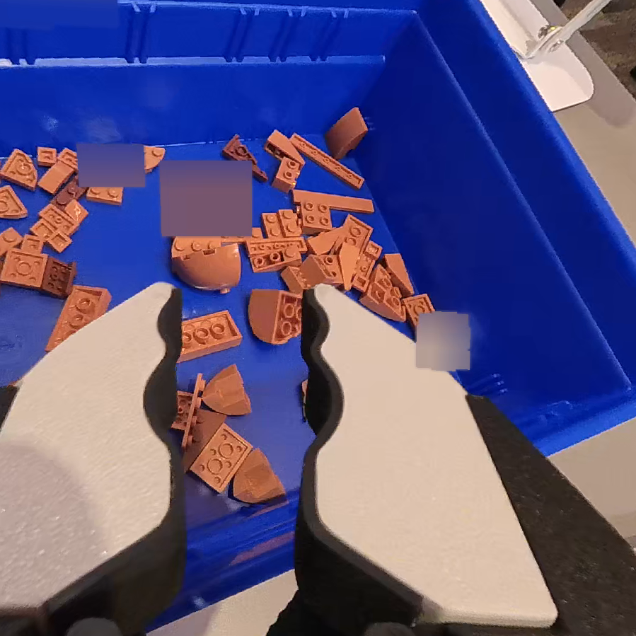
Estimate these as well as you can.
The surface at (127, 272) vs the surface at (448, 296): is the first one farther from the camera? No.
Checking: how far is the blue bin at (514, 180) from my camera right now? It's 262 millimetres away.
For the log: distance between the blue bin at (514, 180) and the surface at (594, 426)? That's roughly 118 millimetres.
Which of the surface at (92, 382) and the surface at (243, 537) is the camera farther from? The surface at (243, 537) is more distant.
